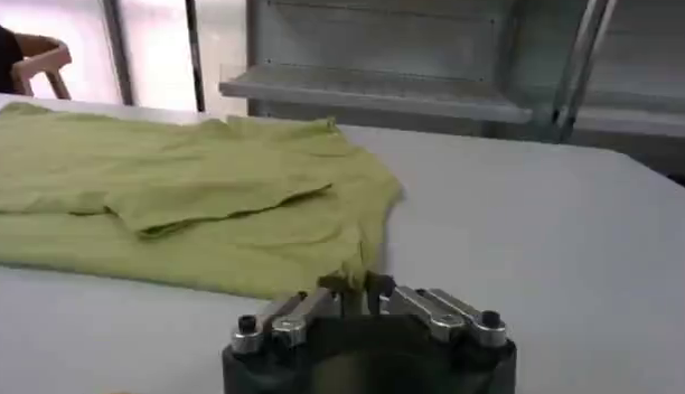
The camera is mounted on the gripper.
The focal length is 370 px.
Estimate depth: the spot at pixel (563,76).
It's about 91.9 centimetres away.
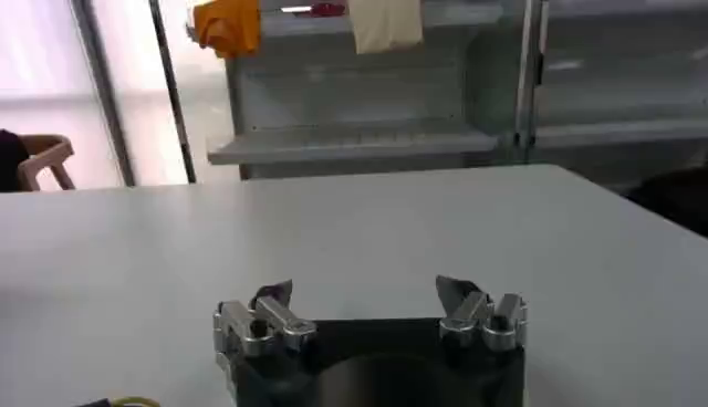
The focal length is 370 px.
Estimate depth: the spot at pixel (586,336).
It's about 23.3 centimetres away.
